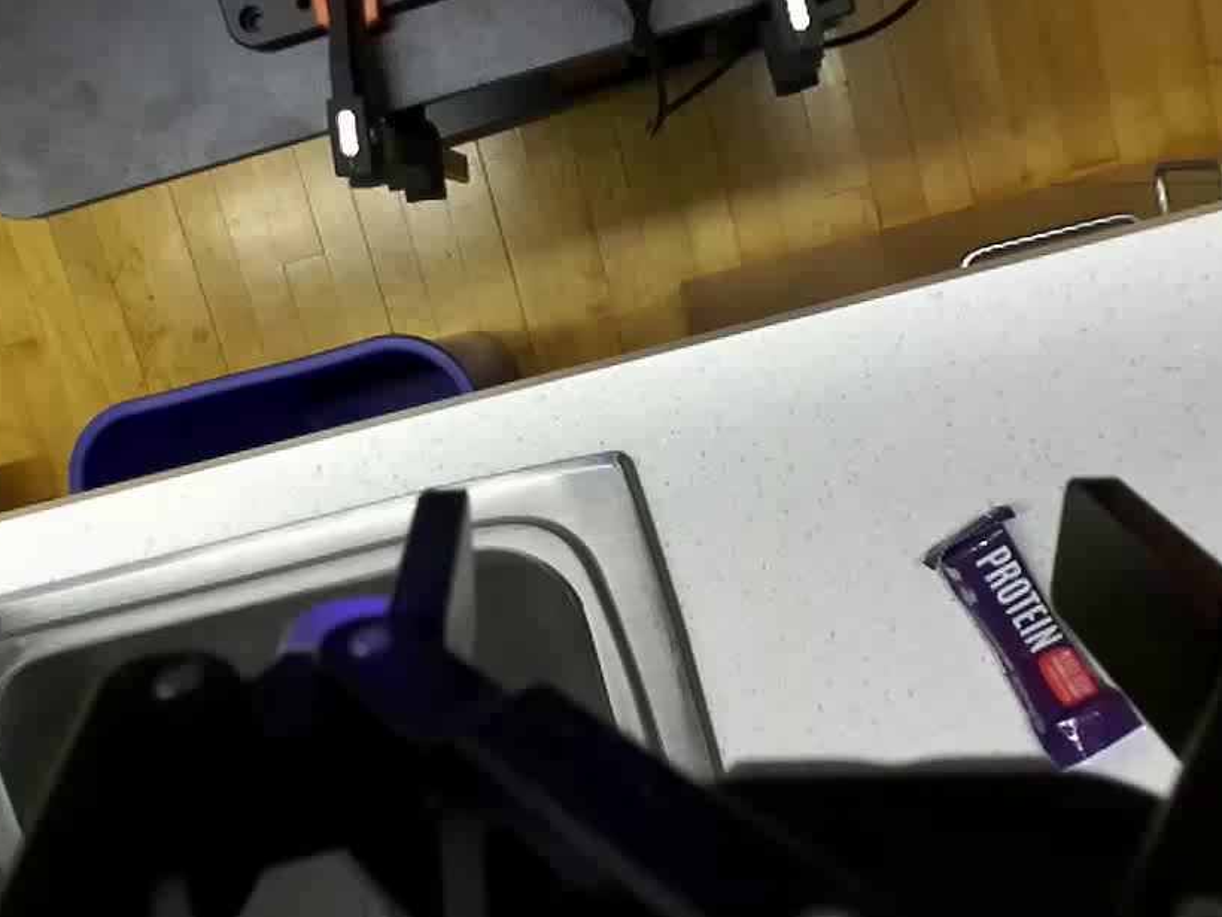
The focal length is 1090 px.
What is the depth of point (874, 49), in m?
1.331
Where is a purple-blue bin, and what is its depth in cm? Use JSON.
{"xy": [380, 375], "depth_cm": 96.5}
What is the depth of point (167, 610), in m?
0.604
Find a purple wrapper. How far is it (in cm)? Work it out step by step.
Pixel: (1082, 717)
Edge pixels: (963, 527), (1101, 749)
Apparent size = sqrt((1101 - 963)**2 + (749 - 527)**2) = 261 px
Physical size ~ 13.7 cm
Distance = focal length * physical size / apparent size = 1090 * 13.7 / 261 = 57.2 cm
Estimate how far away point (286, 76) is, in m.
0.509
